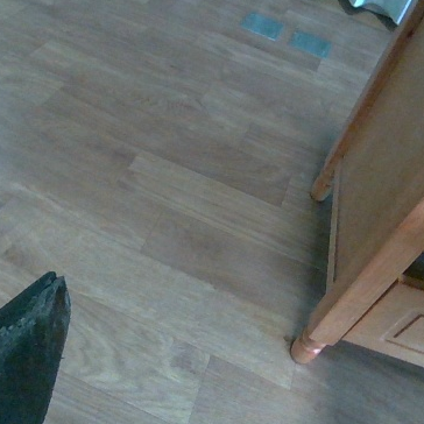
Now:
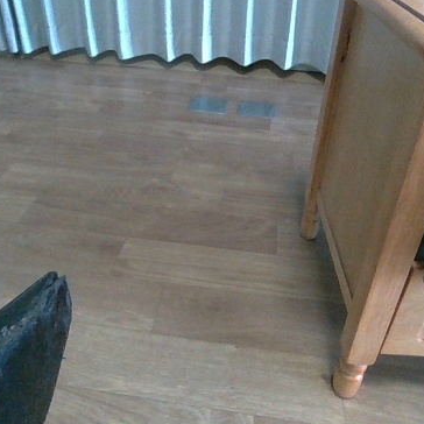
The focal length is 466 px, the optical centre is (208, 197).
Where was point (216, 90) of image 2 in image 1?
[275, 10]
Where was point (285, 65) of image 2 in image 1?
[356, 2]
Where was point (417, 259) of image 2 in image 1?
[405, 273]
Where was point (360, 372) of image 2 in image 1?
[319, 347]
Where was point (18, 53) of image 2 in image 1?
out of view
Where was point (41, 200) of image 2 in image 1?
[67, 88]
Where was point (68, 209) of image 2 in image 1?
[91, 104]
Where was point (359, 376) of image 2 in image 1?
[316, 350]
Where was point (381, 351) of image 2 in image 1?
[343, 337]
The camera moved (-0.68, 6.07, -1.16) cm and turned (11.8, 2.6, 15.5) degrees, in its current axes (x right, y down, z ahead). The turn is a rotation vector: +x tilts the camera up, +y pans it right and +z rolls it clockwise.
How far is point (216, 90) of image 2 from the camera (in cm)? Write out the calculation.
Same point in image 1: (275, 10)
Lens distortion: small
Without the rotation = (275, 10) rotated by (-11.8, -2.6, -15.5) degrees = (214, 106)
Parallax in y = 106 − 90 = 16 px
Pixels from centre = 106 − 197 = -91 px
Depth = (focal length × move down − pixels from centre × move ahead) ÷ parallax = (466 × 6.07 − (-91) × (-1.16)) ÷ 16 = (2828.62 − 105.56) ÷ 16 = 2723.06 ÷ 16 = 170.2 cm
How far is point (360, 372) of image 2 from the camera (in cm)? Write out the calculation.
Same point in image 1: (319, 347)
Lens distortion: small
Without the rotation = (319, 347) rotated by (-11.8, -2.6, -15.5) degrees = (358, 422)
Parallax in y = 422 − 372 = 50 px
Pixels from centre = 422 − 197 = 225 px
Depth = (focal length × move down − pixels from centre × move ahead) ÷ parallax = (466 × 6.07 − 225 × (-1.16)) ÷ 50 = (2828.62 − (-261)) ÷ 50 = 3089.62 ÷ 50 = 61.8 cm
